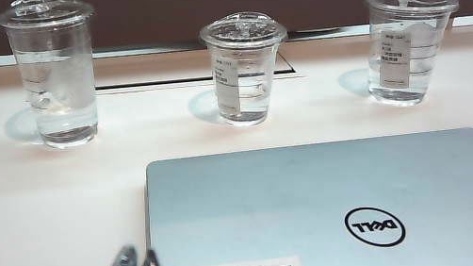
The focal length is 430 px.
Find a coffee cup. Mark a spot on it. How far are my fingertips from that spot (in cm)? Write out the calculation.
Where the fingertips would meet: pixel (139, 264), depth ≈ 9.5 cm
Coffee cup: pixel (241, 67), depth ≈ 45.4 cm
Ahead = object depth - fingertip depth = 45.4 - 9.5 = 35.9 cm
Right of the fingertips ≈ 7.3 cm
Down from the fingertips ≈ -6.5 cm
Total distance = sqrt(ahead^2 + right^2 + down^2) = sqrt(35.9^2 + 7.3^2 + (-6.5)^2) = 37.2 cm
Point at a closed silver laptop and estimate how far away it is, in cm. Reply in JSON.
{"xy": [315, 206], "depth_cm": 33.8}
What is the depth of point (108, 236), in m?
0.35
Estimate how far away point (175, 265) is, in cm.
29.7
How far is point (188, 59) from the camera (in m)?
0.71
